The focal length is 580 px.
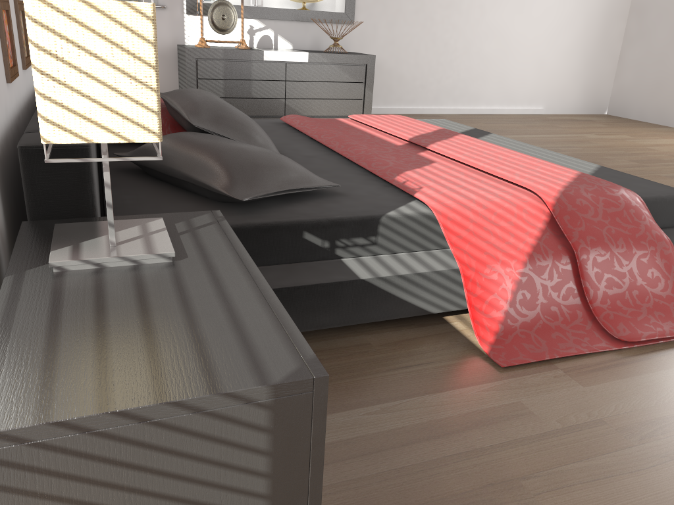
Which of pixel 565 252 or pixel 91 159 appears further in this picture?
pixel 565 252

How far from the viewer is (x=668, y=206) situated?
2174 millimetres

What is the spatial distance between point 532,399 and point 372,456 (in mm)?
468

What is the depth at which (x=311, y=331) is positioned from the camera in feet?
5.55

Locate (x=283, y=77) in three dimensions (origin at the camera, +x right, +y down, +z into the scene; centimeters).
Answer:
(-47, -153, 508)

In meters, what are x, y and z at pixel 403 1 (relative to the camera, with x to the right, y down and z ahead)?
(0.67, -2.50, 5.82)

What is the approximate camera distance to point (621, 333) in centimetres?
171

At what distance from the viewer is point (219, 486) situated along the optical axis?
0.72 m

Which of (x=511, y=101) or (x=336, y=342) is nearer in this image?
(x=336, y=342)

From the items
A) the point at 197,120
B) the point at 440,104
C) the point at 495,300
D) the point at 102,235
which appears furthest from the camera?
the point at 440,104

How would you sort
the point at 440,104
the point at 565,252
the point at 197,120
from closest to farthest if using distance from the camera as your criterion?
the point at 565,252, the point at 197,120, the point at 440,104

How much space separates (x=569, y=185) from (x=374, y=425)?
1.20 metres

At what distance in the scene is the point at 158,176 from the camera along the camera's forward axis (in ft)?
6.38

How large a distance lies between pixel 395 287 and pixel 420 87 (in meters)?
5.00

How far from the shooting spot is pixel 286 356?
0.76 meters

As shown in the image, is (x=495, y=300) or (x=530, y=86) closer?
(x=495, y=300)

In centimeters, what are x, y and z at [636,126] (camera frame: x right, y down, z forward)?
(325, -137, 634)

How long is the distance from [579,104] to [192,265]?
7082 millimetres

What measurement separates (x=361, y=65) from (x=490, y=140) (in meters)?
2.55

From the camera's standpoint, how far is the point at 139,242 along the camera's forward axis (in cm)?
105

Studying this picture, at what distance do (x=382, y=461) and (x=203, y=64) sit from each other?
14.1ft

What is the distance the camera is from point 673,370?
1597 millimetres

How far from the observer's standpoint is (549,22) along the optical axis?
651 cm
